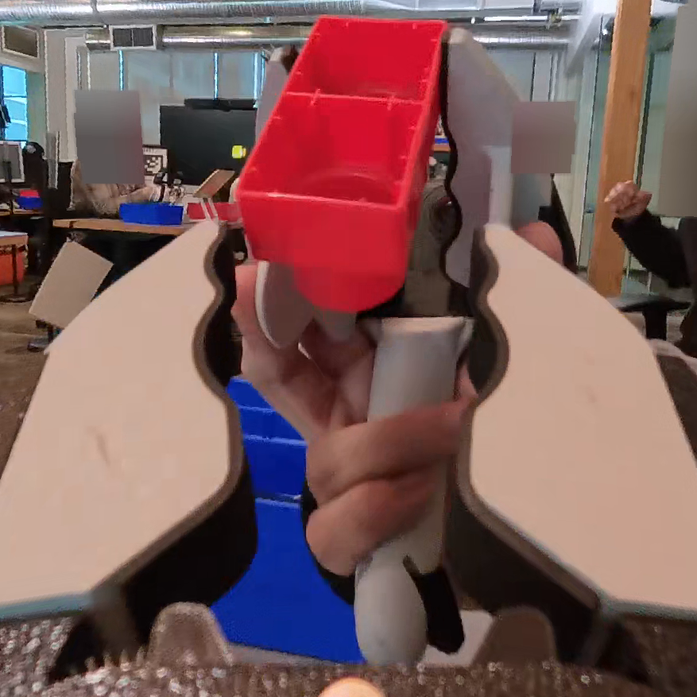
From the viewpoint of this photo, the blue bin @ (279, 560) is 380 millimetres away.
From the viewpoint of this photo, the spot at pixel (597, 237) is 3677 millimetres away.
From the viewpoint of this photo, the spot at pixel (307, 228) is 119 millimetres away.
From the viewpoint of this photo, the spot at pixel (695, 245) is 1337 millimetres away.
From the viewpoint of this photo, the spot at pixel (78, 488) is 74 millimetres away.
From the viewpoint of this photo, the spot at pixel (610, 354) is 91 millimetres away.
